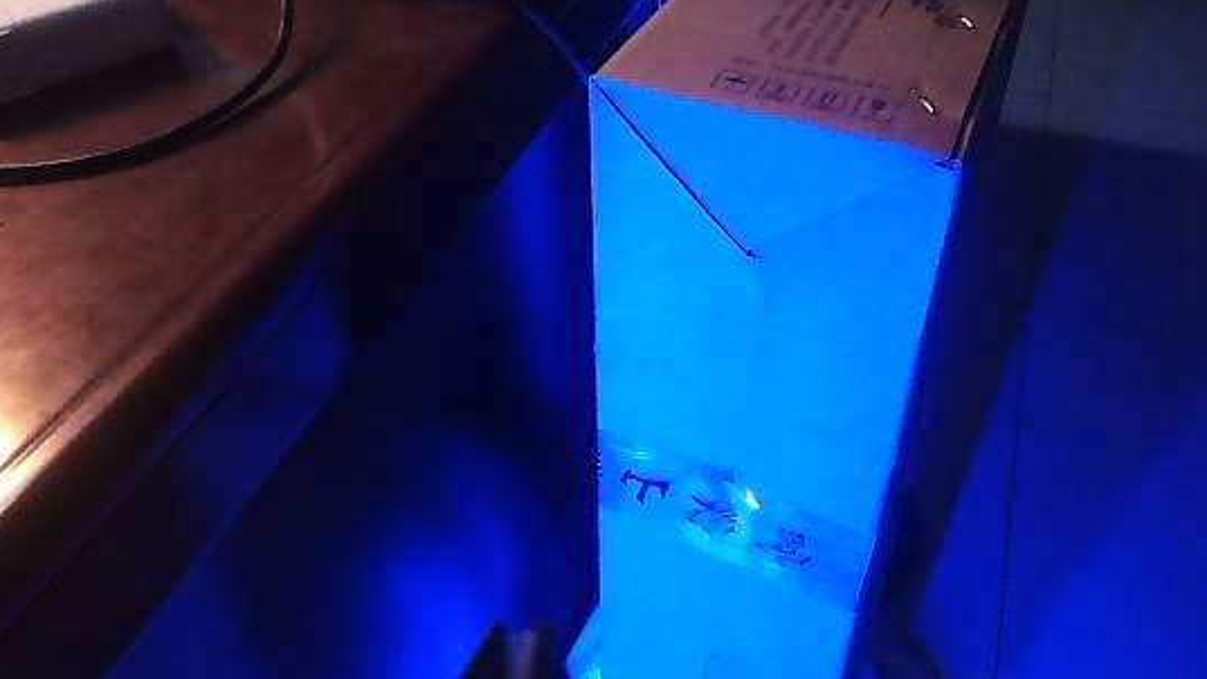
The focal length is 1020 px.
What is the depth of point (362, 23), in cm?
41.5
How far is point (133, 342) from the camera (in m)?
0.27
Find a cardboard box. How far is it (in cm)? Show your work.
Position in the image: (805, 295)
Endpoints: (597, 310), (911, 389)
Apparent size = √((911 - 597)² + (389 - 310)²) = 324 px
Actual size ≈ 11.2 cm
Depth = focal length × actual size / apparent size = 1020 × 11.2 / 324 = 35.3 cm
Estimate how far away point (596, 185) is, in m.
0.34
